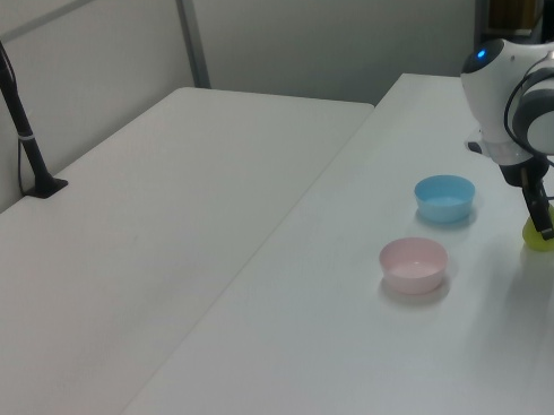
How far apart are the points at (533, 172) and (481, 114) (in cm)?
13.8
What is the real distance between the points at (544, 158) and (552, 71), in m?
0.189
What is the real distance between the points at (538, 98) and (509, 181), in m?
0.229
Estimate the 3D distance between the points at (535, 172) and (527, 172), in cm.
1.3
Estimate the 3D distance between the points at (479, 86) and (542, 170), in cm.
19.2
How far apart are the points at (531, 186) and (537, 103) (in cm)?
22.3
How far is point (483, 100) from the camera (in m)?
0.997
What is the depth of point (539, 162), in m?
1.085
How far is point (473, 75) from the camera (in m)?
0.979
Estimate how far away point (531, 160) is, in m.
1.080
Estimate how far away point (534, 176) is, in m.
1.094
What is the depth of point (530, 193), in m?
1.117
